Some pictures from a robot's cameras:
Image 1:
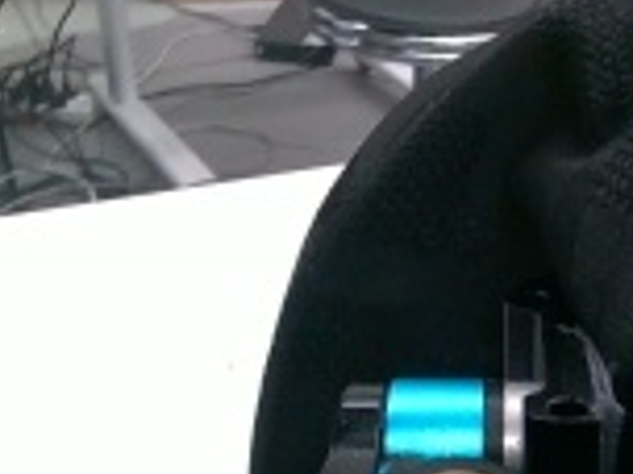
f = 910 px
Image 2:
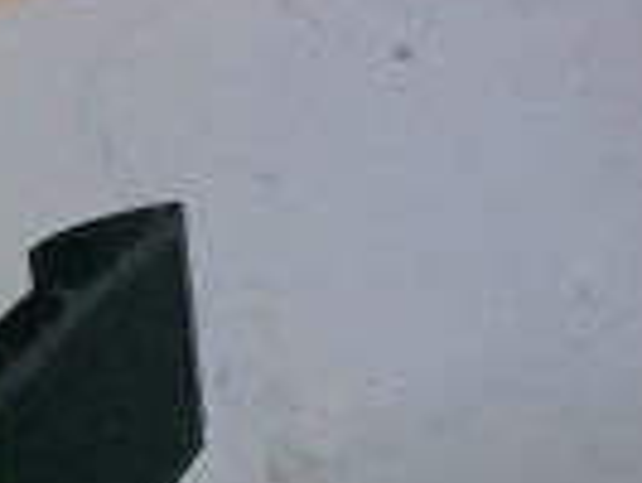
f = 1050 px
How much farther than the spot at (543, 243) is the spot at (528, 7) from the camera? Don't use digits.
Five centimetres.
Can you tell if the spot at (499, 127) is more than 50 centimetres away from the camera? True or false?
False.
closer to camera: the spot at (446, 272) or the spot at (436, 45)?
The spot at (446, 272).
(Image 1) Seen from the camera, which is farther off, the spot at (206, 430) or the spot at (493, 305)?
The spot at (206, 430).
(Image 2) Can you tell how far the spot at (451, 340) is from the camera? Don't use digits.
Twenty-six centimetres.
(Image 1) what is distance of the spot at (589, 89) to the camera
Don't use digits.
Ten centimetres.
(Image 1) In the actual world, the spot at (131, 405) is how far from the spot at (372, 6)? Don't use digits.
Eighty-eight centimetres.
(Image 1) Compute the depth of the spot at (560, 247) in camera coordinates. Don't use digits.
Nine centimetres.
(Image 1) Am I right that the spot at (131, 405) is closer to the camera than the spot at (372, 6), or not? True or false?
True.
